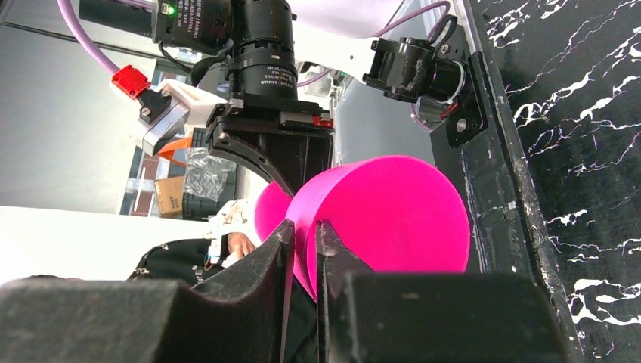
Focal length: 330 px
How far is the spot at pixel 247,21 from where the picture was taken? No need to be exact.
About 28cm.
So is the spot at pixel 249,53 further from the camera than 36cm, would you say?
No.
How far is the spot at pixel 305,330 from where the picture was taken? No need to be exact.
About 107cm.
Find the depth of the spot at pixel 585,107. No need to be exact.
About 33cm.
